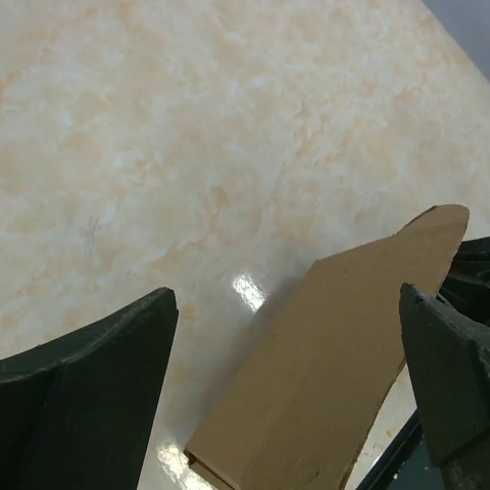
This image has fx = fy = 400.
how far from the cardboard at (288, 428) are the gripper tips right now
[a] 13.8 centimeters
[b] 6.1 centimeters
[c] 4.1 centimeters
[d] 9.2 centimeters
d
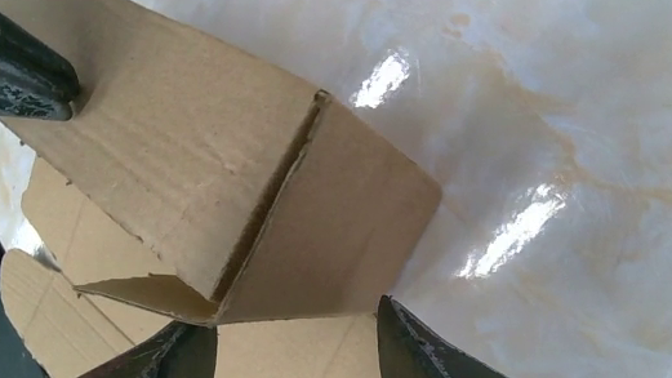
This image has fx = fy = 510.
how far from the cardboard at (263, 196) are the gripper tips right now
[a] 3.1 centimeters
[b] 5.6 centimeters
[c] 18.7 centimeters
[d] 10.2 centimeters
b
